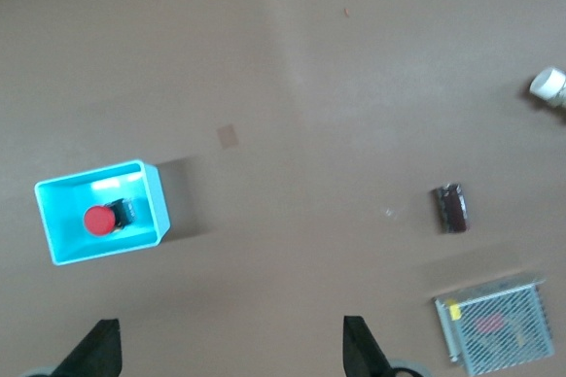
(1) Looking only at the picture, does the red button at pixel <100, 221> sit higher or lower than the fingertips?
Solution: higher
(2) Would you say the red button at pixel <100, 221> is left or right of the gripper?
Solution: left
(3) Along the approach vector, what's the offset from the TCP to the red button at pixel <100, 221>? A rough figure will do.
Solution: 0.30 meters
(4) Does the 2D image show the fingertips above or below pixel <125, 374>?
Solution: above
